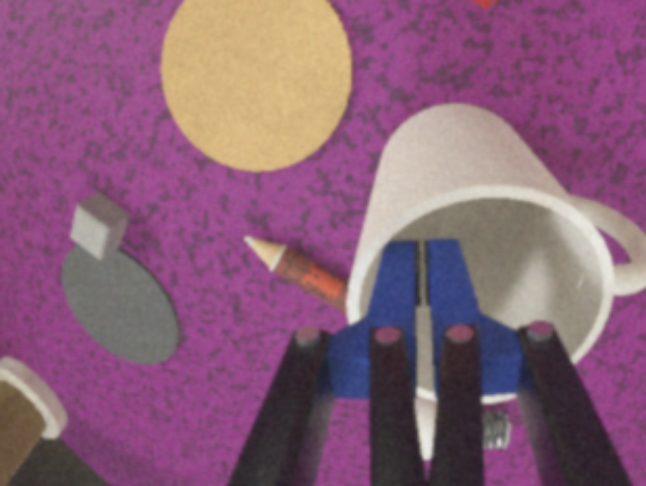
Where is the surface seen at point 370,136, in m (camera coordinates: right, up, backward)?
(0.022, 0.051, -0.212)

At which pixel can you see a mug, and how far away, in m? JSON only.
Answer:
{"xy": [497, 233], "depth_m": 0.214}

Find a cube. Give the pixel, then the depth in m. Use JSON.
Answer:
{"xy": [98, 225], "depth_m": 0.241}

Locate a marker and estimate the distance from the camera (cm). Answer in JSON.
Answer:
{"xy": [304, 273], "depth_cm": 23.8}

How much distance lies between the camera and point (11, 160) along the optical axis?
0.270 metres

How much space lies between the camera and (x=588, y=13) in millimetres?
164

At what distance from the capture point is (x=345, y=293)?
240mm

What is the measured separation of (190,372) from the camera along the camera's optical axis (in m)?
0.315

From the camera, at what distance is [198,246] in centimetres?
26.2

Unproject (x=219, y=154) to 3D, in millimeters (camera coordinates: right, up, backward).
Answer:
(-54, 43, -228)

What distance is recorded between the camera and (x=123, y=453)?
402 millimetres

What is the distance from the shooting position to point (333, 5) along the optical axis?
18.7 centimetres

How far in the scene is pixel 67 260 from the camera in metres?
0.289

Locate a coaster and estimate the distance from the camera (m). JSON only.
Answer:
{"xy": [256, 69], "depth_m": 0.204}
